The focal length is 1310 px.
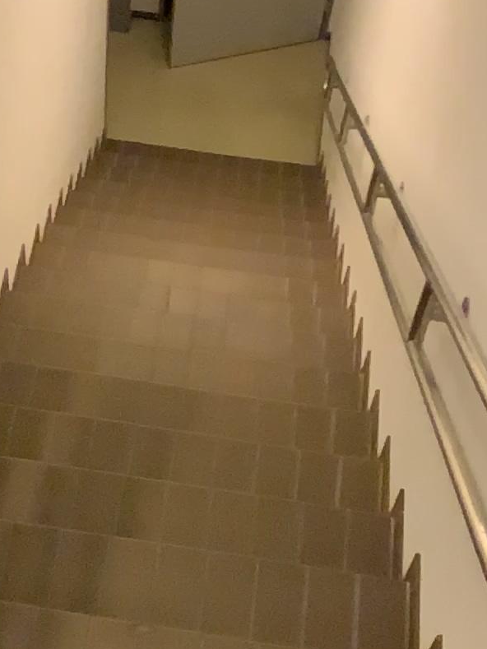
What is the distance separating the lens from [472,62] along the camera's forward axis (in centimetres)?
297

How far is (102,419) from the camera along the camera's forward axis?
136 inches

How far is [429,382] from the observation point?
114 inches

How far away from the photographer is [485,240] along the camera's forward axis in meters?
2.57

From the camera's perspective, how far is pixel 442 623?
2.42 m

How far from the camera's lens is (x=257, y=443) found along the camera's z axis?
3470mm
